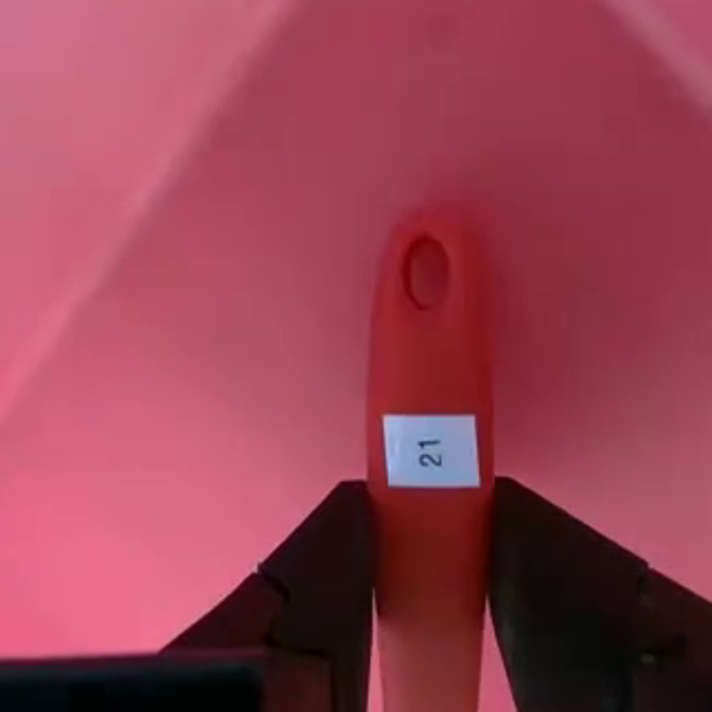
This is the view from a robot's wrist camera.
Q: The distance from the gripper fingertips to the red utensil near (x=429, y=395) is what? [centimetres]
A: 2.2 cm.
